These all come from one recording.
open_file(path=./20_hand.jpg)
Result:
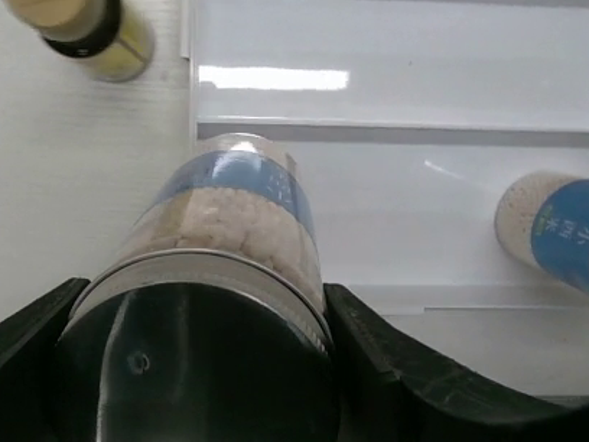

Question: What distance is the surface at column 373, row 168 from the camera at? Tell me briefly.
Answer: That's 35.1 centimeters.

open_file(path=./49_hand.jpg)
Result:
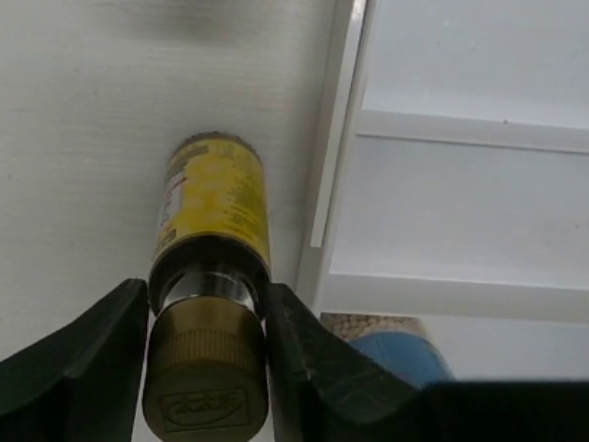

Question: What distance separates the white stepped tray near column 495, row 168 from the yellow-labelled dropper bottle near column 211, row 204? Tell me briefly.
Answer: Around 14.7 centimeters.

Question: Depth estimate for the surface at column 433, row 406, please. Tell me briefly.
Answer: 3.6 centimeters from the camera.

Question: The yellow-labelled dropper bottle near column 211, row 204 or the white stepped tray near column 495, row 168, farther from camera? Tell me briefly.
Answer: The more distant is the white stepped tray.

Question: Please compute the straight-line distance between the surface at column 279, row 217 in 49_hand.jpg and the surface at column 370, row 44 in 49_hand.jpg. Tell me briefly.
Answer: Looks like 9.8 centimeters.

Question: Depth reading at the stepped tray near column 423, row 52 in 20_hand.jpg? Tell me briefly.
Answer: About 34.2 centimeters from the camera.

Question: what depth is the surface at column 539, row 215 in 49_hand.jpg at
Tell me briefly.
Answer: 27.8 centimeters from the camera.

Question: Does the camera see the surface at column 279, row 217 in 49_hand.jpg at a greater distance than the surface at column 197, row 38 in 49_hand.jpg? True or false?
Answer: True

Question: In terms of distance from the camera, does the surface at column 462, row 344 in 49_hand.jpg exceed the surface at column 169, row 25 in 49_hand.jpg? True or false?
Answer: True

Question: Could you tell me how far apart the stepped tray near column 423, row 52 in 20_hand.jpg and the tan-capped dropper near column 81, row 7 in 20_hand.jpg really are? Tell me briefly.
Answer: approx 22.1 centimeters

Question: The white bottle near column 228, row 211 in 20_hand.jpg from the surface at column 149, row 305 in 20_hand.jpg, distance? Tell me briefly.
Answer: About 4.3 centimeters apart.

